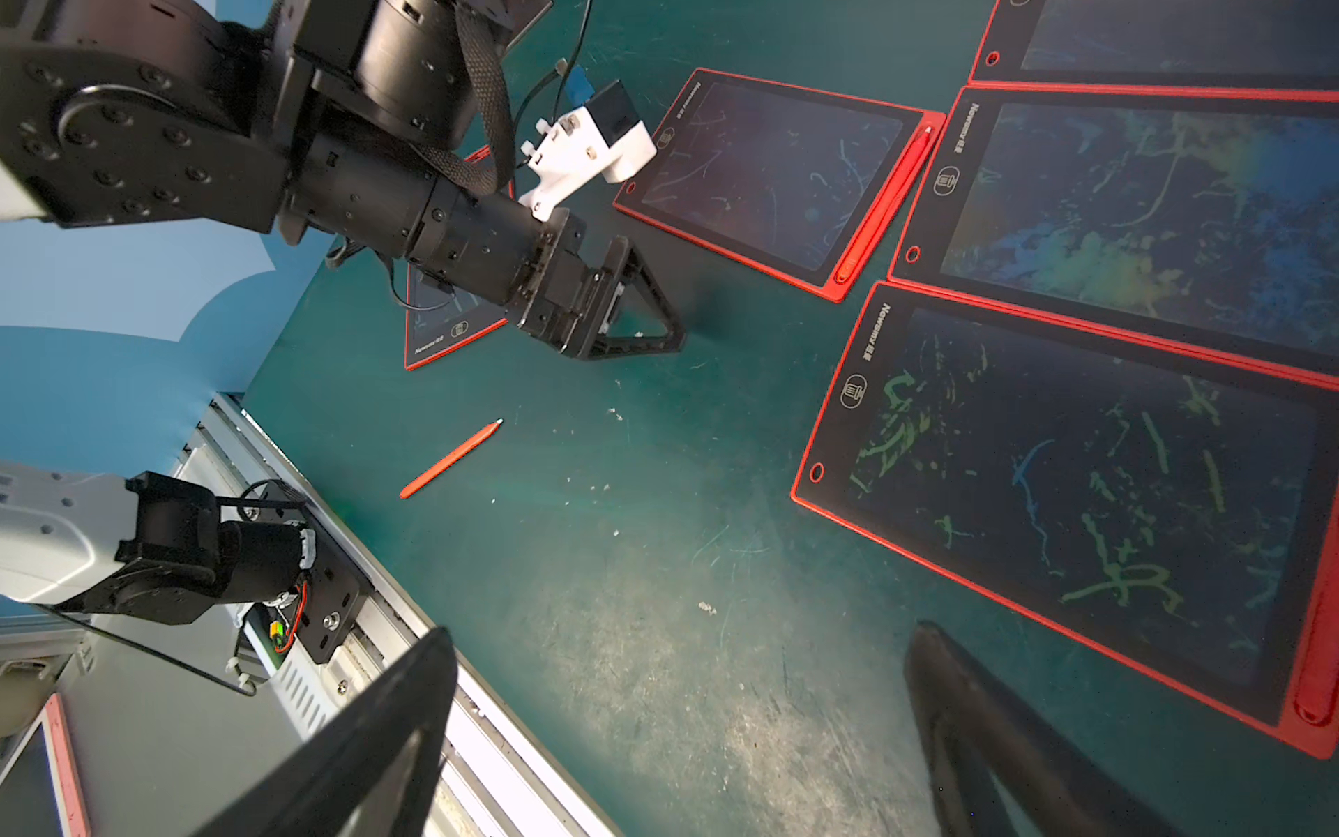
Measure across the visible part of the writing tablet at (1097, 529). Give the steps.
Actual size ≈ 14.6 cm
Edge pixels: (1051, 626), (1182, 353)
Size in pixels = √((1182 - 1051)² + (626 - 353)²) = 303 px
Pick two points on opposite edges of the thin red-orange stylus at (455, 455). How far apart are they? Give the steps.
Actual size ≈ 11.9 cm
Edge pixels: (400, 497), (502, 420)
Size in pixels = √((502 - 400)² + (497 - 420)²) = 128 px
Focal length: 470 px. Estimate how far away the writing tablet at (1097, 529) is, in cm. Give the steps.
Distance from the camera = focal length · actual size / size in pixels = 470 · 14.6 / 303 = 22.6 cm
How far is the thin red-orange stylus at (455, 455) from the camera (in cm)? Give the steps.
Distance from the camera = focal length · actual size / size in pixels = 470 · 11.9 / 128 = 43.7 cm
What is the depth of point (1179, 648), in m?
0.209
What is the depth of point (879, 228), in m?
0.323
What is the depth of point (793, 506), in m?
0.292
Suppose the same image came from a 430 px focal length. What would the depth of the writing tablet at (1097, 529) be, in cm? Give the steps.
Distance from the camera = focal length · actual size / size in pixels = 430 · 14.6 / 303 = 20.7 cm
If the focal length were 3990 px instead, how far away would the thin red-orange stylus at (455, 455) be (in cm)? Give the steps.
Distance from the camera = focal length · actual size / size in pixels = 3990 · 11.9 / 128 = 370.9 cm
